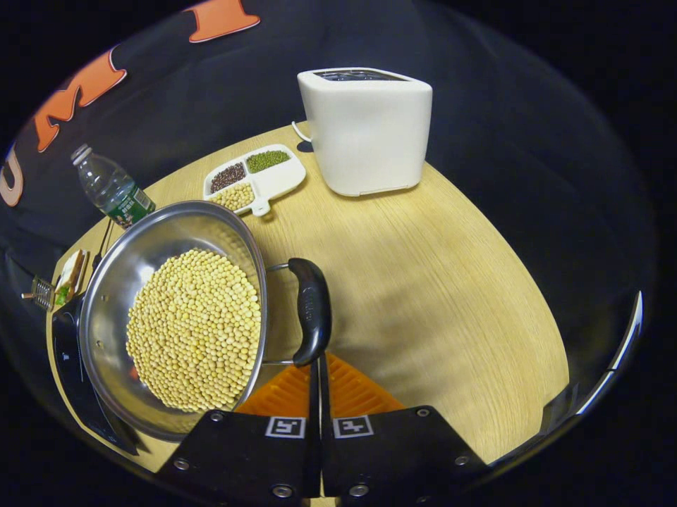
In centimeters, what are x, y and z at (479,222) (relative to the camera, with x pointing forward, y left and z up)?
(22.3, -16.5, 4.2)

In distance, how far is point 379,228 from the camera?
9.15 inches

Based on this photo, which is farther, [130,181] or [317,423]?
[130,181]

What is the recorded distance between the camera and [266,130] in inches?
18.03

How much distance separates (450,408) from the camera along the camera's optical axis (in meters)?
0.123

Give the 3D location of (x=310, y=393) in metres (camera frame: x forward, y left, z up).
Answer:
(0.086, 0.011, -0.074)

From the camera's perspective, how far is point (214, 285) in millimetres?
204

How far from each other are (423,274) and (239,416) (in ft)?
0.611

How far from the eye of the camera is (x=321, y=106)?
16.2cm

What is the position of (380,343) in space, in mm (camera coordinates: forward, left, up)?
(166, -35, -82)

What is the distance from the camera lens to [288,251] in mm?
229

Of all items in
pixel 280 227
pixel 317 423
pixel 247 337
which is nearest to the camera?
pixel 317 423

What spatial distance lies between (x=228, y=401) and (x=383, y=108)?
0.312 metres

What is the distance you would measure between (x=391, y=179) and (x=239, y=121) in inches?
16.92

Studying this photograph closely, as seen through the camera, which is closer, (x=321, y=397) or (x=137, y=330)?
(x=321, y=397)

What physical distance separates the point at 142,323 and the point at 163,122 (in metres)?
0.476

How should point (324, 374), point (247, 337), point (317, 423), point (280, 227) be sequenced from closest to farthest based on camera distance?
1. point (317, 423)
2. point (324, 374)
3. point (247, 337)
4. point (280, 227)

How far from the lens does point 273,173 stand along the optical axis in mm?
292

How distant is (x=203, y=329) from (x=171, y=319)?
0.167ft

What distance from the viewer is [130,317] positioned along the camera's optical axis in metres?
0.183

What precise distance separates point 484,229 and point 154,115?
0.641m

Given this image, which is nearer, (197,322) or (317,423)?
(317,423)

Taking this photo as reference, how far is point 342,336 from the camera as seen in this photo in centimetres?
17.3
